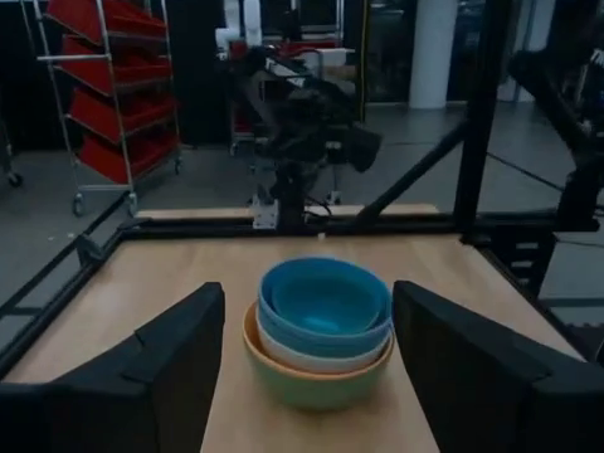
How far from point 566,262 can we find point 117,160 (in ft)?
9.773

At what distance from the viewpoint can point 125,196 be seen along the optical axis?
291.2 cm

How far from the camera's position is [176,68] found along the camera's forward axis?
144.46 inches

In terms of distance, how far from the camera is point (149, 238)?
865 millimetres

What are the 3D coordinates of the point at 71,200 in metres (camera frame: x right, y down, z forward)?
(-1.904, -0.212, 3.232)

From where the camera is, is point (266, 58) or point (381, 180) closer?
point (266, 58)

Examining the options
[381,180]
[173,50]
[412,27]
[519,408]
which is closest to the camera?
[519,408]

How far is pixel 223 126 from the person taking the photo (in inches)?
156.97

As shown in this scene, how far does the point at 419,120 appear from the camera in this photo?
16.805ft

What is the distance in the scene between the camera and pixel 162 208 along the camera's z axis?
110.47 inches

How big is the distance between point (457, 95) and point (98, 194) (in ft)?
15.306

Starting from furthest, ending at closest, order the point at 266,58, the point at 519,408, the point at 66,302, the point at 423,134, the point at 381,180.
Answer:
the point at 423,134 → the point at 381,180 → the point at 266,58 → the point at 66,302 → the point at 519,408

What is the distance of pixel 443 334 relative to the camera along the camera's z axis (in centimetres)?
8.3

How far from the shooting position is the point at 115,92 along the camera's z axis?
2655mm

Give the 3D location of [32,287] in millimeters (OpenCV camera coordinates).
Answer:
(-1365, 309, 1962)

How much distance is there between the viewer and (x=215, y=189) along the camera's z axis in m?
3.175

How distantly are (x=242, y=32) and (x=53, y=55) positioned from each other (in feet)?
4.209

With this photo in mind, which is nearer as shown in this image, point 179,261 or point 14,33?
point 179,261

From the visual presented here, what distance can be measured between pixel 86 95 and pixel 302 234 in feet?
8.296

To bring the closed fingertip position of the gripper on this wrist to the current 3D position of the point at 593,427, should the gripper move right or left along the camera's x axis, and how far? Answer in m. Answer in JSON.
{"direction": "right", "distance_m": 0.031}

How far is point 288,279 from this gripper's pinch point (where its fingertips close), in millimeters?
389

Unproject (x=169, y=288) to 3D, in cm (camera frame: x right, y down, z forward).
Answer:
(-22.7, 10.6, 68.0)

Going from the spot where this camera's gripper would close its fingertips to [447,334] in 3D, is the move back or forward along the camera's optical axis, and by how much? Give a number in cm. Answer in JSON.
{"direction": "back", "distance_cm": 2.8}

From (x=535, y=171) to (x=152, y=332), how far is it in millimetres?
3949

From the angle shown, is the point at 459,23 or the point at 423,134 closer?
the point at 423,134

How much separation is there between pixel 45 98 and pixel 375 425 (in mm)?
4593

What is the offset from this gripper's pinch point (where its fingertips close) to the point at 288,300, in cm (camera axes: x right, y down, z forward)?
(-2.0, 7.0, 38.9)
